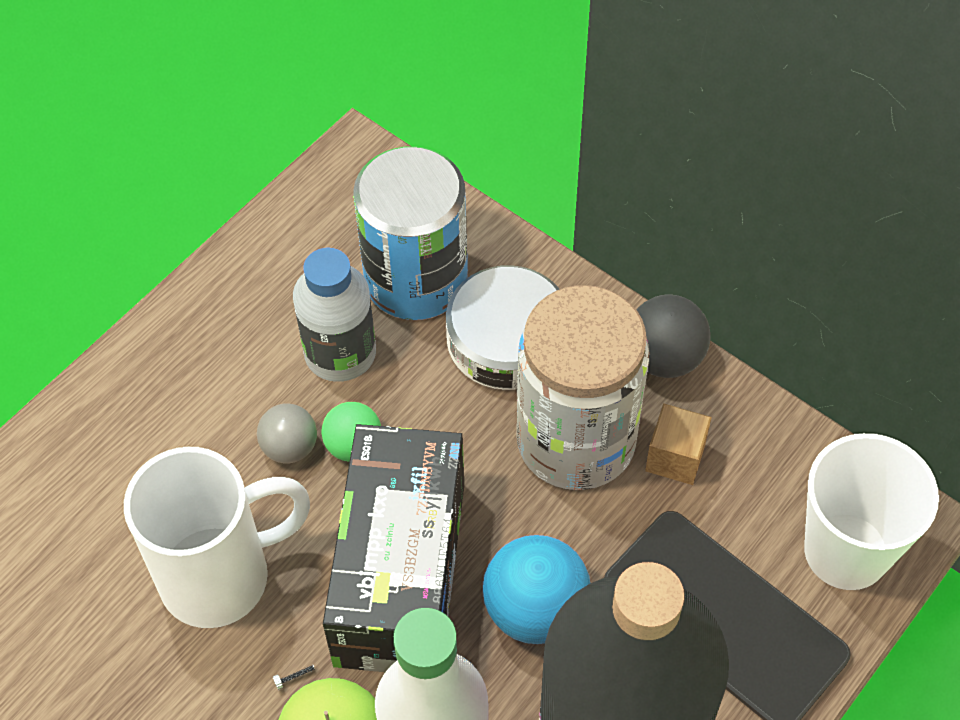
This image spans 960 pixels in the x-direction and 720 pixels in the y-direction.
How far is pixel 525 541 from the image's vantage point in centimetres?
99.8

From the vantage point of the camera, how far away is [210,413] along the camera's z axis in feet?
3.653

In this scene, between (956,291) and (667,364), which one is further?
(956,291)

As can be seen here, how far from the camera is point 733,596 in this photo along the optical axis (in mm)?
1032

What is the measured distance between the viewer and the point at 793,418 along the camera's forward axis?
1107 millimetres

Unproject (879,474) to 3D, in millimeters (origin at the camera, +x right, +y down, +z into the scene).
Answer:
(251, 72, 1024)

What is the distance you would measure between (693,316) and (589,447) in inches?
5.06

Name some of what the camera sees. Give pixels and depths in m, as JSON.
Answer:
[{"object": "ball", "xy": [344, 427], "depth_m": 1.063}, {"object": "box", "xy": [392, 540], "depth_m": 0.983}]

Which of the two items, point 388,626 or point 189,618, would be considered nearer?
point 388,626

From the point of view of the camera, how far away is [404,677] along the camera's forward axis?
2.634ft

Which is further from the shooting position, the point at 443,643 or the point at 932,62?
the point at 932,62

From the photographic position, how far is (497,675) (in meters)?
1.015

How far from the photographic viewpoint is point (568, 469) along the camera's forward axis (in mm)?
1050

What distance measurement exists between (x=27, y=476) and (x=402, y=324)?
27.5cm

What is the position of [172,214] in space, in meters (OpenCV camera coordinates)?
(-0.389, -0.184, 2.064)

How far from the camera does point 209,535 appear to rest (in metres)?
1.062

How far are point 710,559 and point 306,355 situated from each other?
0.306 metres
